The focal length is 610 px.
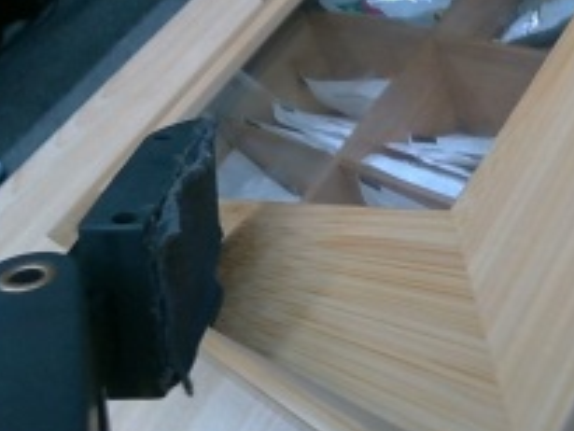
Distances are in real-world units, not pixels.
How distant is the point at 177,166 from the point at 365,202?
5.22 inches

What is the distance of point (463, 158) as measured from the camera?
0.213m

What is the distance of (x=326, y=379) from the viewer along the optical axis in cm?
8.9

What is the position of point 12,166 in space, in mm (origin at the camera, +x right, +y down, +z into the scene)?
(-722, -132, 1642)

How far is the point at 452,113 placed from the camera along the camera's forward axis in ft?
0.834

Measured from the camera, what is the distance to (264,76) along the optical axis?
274mm

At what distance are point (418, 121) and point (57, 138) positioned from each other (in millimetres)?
287

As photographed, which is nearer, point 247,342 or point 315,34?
point 247,342

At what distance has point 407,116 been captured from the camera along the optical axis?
23.8 centimetres

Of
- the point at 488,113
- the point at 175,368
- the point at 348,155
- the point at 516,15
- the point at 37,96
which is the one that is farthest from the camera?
the point at 37,96

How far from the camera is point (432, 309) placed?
8.5 cm

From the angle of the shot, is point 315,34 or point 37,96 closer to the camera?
point 315,34

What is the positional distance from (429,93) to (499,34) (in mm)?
57

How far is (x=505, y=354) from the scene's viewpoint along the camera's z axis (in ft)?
0.240

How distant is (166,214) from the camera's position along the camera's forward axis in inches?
3.36

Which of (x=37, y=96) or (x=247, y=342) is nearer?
(x=247, y=342)

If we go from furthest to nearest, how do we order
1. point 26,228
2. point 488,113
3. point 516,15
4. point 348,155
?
point 26,228, point 516,15, point 488,113, point 348,155

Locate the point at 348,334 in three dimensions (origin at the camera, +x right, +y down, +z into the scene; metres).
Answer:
(0.009, 0.018, 0.091)

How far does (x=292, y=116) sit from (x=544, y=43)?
115 millimetres

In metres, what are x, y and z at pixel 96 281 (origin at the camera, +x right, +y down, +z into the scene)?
(-0.025, 0.009, 0.082)

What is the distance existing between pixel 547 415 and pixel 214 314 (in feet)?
0.176

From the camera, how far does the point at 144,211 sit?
0.082 meters
